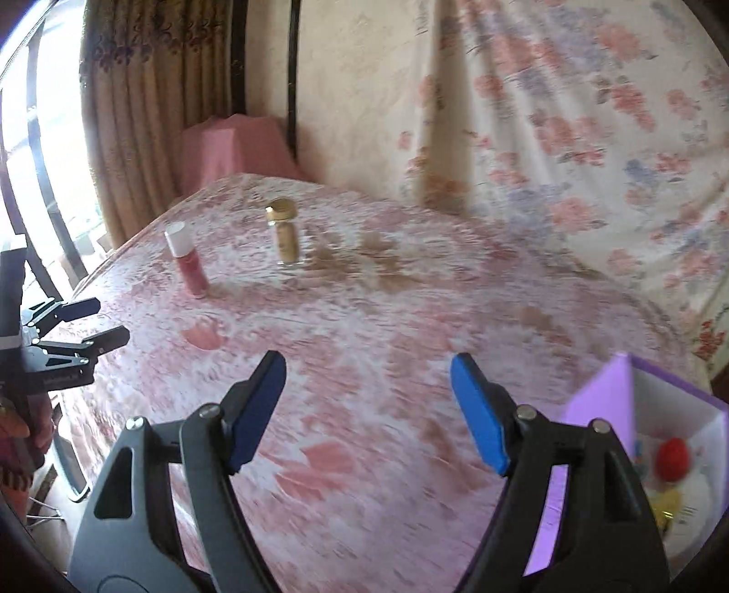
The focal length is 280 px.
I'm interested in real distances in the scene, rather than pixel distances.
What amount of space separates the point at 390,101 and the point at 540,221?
57.0 cm

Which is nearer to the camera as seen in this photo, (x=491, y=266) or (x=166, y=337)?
(x=166, y=337)

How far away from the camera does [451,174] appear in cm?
72.2

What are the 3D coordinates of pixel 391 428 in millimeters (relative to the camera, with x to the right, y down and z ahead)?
(22, 140, 247)

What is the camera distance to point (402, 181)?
786 mm

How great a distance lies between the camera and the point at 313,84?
791mm

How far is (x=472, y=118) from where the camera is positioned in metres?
0.594

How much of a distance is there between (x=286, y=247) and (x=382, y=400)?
0.253 m

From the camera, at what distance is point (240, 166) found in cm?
80.5

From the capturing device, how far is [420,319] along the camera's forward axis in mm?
357

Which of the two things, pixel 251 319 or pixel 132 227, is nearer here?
pixel 251 319

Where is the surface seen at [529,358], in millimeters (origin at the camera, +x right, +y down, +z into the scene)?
(206, 95, 309)

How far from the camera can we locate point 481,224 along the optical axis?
55.8cm

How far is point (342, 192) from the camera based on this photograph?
24.71 inches

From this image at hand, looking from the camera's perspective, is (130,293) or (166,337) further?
(130,293)

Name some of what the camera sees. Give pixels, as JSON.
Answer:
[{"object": "purple box", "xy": [638, 438]}]

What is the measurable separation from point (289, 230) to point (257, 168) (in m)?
0.636

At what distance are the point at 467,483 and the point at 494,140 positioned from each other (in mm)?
721
